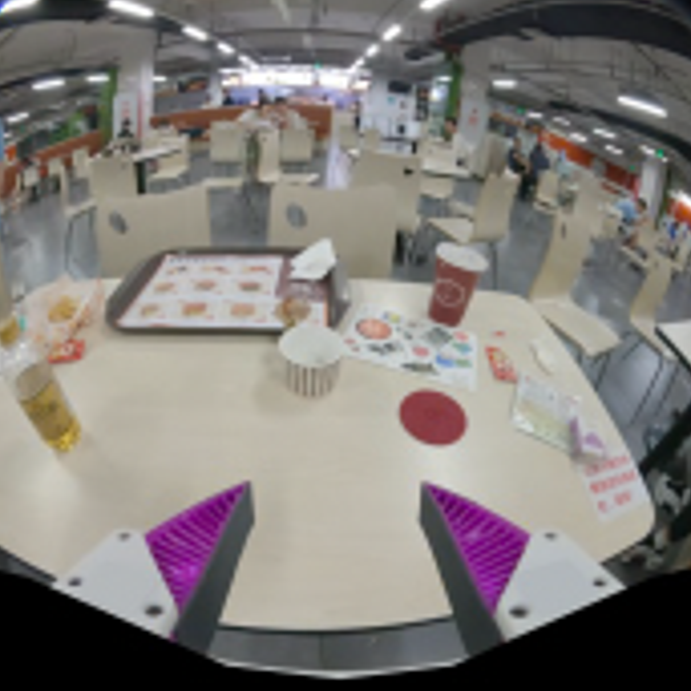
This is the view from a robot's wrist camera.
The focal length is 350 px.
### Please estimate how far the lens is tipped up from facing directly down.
51 degrees

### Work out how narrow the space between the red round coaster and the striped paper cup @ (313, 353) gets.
8.4 centimetres

